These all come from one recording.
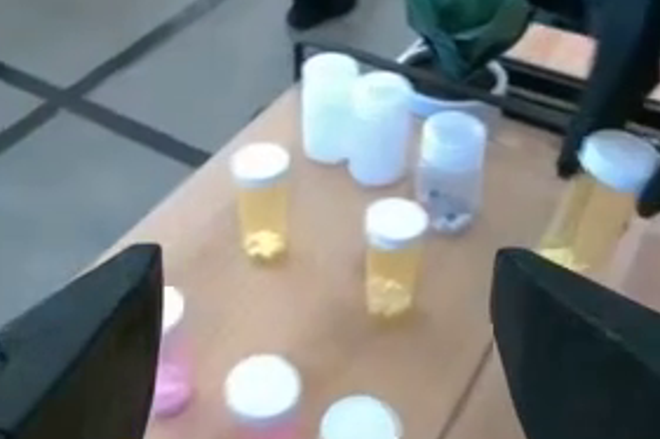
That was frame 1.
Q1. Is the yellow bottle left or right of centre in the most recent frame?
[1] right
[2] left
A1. 1

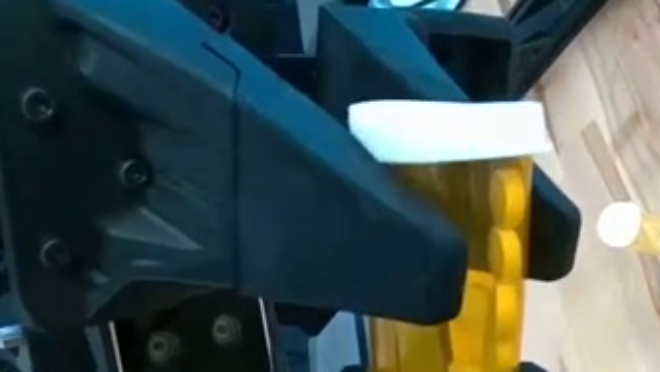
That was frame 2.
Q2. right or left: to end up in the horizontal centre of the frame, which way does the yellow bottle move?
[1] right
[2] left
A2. 2

